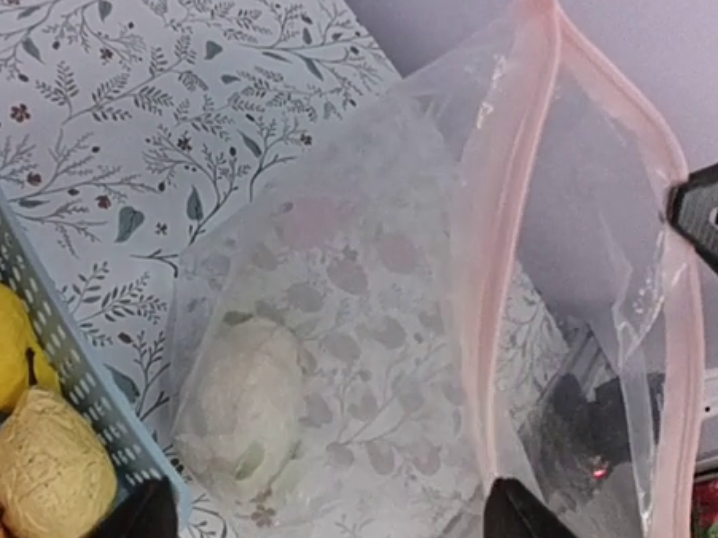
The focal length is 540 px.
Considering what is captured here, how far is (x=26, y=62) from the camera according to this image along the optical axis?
36.5 centimetres

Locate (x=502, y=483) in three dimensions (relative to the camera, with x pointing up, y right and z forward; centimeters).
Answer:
(-4.0, 2.7, 9.4)

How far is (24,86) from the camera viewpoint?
357 mm

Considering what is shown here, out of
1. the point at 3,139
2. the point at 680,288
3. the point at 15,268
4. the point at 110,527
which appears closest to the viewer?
the point at 110,527

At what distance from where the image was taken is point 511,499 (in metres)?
0.087

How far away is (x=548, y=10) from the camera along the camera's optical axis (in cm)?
14.2

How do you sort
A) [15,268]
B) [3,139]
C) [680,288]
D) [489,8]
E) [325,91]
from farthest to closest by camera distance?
[489,8]
[325,91]
[3,139]
[15,268]
[680,288]

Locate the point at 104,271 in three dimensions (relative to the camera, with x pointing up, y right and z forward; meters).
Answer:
(-0.003, -0.178, 0.352)

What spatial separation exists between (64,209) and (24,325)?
0.407 feet

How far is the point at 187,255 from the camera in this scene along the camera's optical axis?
396 millimetres

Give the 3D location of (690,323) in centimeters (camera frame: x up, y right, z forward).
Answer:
(-2.3, 12.6, 18.1)

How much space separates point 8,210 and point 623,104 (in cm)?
28.9

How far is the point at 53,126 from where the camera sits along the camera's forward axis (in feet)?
1.194

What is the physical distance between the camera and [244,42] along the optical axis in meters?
0.538

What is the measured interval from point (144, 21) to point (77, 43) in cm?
8.2

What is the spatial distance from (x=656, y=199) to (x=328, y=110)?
1.482 feet

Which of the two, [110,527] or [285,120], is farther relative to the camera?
[285,120]

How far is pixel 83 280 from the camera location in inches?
13.36

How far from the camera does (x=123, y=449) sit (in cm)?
26.7

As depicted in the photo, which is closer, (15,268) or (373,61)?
(15,268)

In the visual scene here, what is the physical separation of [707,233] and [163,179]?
37.8 centimetres

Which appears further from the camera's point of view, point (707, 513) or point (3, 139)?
point (707, 513)

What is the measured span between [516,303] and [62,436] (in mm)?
529
